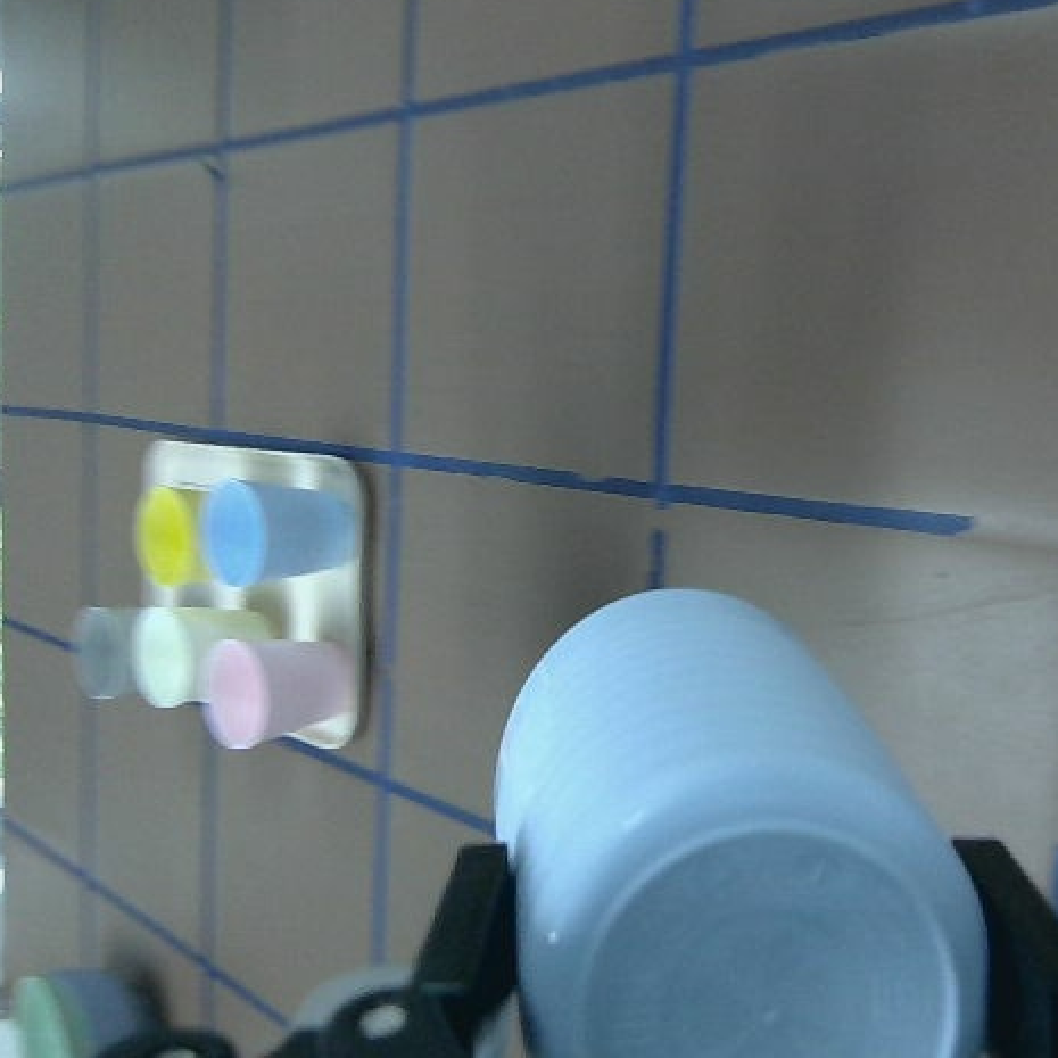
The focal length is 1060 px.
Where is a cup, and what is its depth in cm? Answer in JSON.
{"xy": [269, 688], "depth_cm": 71.7}
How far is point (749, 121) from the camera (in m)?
0.568
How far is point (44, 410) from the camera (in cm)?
112.0
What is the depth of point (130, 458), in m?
0.979
